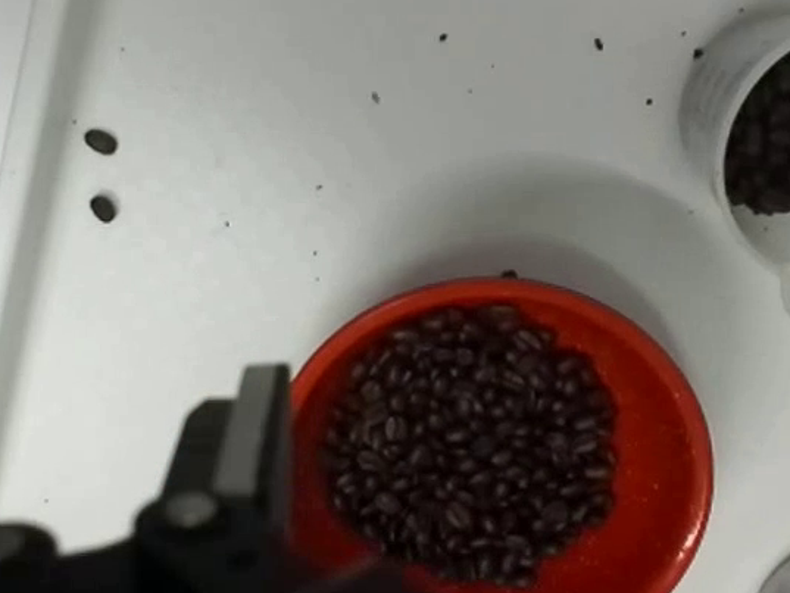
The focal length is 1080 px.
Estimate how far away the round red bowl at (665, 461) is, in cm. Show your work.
True size ~ 16.5 cm
Edges: (305, 367), (699, 541)
Size in the image = sqrt((699 - 305)**2 + (541 - 367)**2) = 431 px
Distance = focal length * true size / size in the image = 1080 * 16.5 / 431 = 41.3 cm
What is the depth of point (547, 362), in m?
0.43
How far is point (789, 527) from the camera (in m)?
0.46
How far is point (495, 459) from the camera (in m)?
0.44
